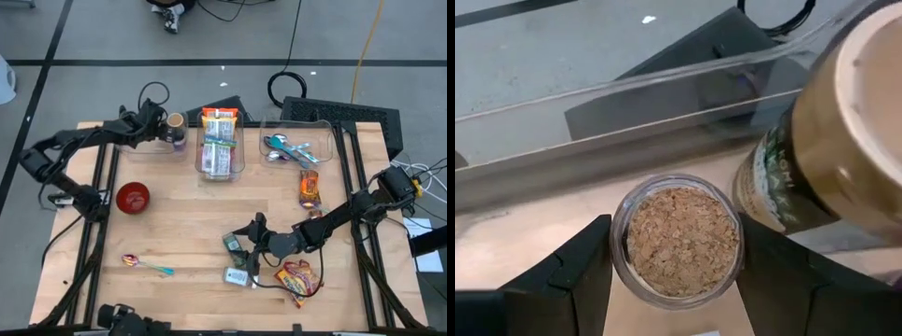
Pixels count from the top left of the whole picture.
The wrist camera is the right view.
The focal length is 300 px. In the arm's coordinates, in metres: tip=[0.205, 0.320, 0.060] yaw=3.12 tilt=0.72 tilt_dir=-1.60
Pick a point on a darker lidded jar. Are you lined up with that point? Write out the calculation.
Darker lidded jar: pixel (848, 131)
Going straight down, the gripper lands at: (667, 223)
Error right in the picture ≈ 0.037 m
Error up in the picture ≈ 0.010 m
Picture right, in the arm's axes = (cos(yaw), sin(yaw)) = (cos(3.12), sin(3.12)) = (-1.000, 0.022)
Picture up, in the arm's axes = (-sin(yaw), cos(yaw)) = (-0.022, -1.000)
Move = error right * picture right + error up * picture up = 0.037 * (-1.000, 0.022) + 0.010 * (-0.022, -1.000) = (-0.037, -0.009) m
Goal = tip + move = (0.205, 0.320) + (-0.037, -0.009) = (0.168, 0.311) m
Length of the move = sqrt((-0.037)^2 + (-0.009)^2) = 0.038 m
Lined up (within 0.02 m)? 0.038 >= 0.02, so no
